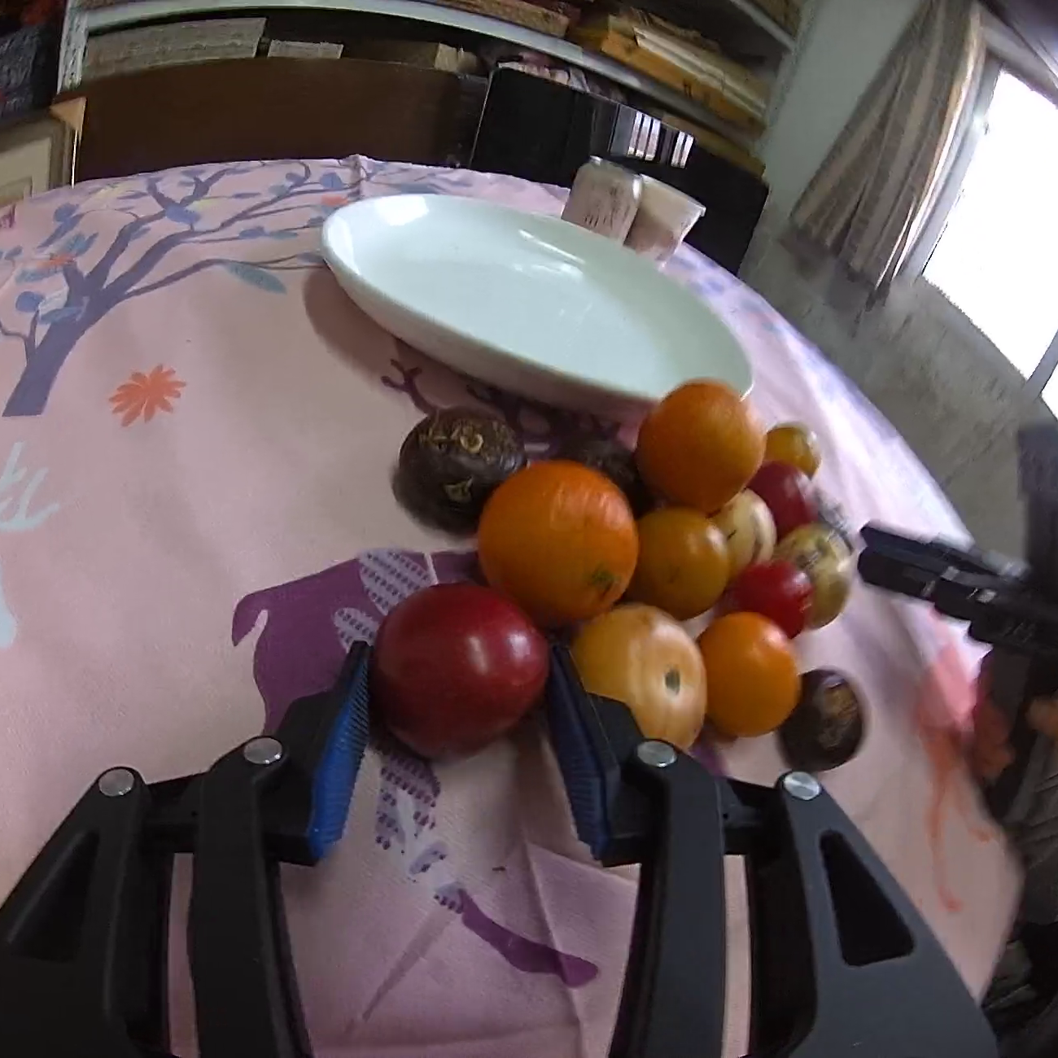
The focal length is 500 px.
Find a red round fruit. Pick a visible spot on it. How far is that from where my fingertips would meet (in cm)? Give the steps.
Where the fingertips would meet: pixel (457, 666), depth ~ 13.1 cm
Red round fruit: pixel (459, 659), depth ~ 10.0 cm
Forward = object depth - fingertip depth = 10.0 - 13.1 = -3.1 cm
Right of the fingertips ~ 0.0 cm
Down from the fingertips ~ -1.0 cm
Distance = sqrt(forward**2 + right**2 + down**2) = sqrt((-3.1)**2 + 0.0**2 + (-1.0)**2) = 3.3 cm
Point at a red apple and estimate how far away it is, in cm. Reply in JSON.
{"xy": [784, 490], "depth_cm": 18.2}
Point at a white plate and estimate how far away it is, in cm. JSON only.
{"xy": [536, 306], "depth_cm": 27.3}
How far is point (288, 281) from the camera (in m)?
0.236
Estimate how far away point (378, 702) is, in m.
0.110
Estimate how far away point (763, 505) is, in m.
0.167
